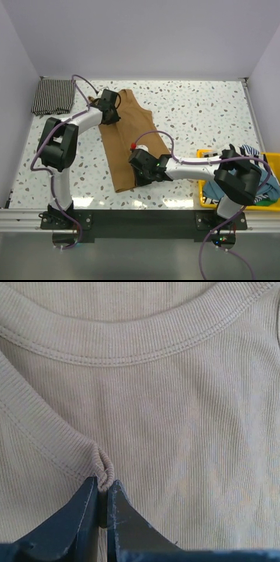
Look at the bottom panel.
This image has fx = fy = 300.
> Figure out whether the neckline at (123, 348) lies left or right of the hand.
right
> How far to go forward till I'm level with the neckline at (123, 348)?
2.8 in
